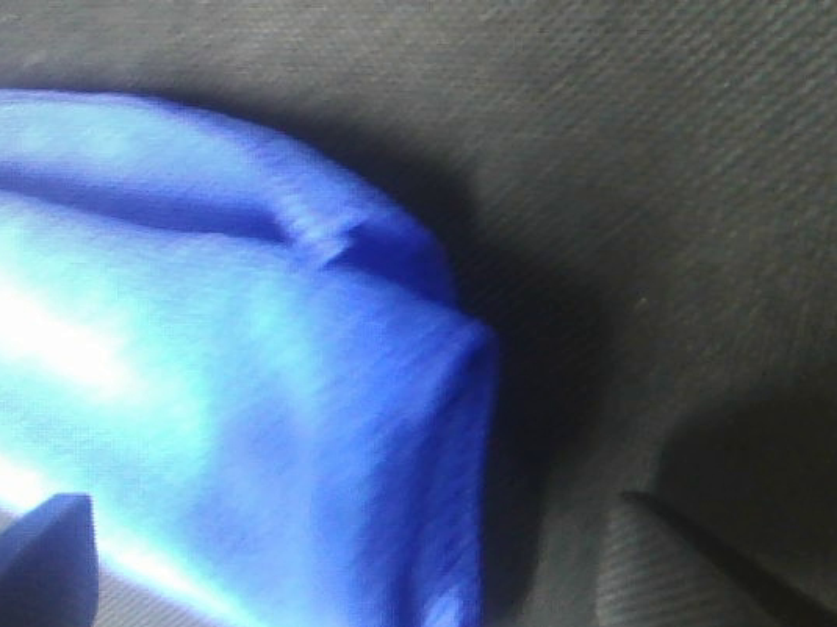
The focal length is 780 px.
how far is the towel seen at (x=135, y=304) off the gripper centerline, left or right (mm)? Left 36 millimeters
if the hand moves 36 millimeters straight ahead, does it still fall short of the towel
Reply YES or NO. NO
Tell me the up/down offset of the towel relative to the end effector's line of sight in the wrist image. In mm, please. Up 32 millimeters
